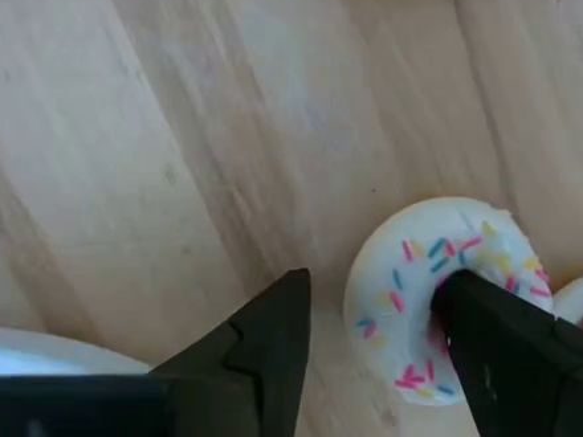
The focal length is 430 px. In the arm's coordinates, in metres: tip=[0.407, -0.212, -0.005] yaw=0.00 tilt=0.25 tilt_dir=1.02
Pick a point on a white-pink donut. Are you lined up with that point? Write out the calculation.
White-pink donut: pixel (414, 318)
Spot straight below the gripper: (371, 277)
Offset right in the image ~ 0.006 m
Offset up in the image ~ -0.004 m
Image right, in the arm's axes = (cos(yaw), sin(yaw)) = (cos(0.00), sin(0.00)) = (1.000, 0.000)
Image up, in the arm's axes = (-sin(yaw), cos(yaw)) = (0.000, 1.000)
Move = offset right * image right + offset up * image up = 0.006 * (1.000, 0.000) + (-0.004) * (0.000, 1.000) = (0.006, -0.004) m
Goal = tip + move = (0.407, -0.212) + (0.006, -0.004) = (0.413, -0.216) m
Distance to move = sqrt(0.006**2 + (-0.004)**2) = 0.007 m
Lined up (within 0.02 m)? 0.007 < 0.02, so yes
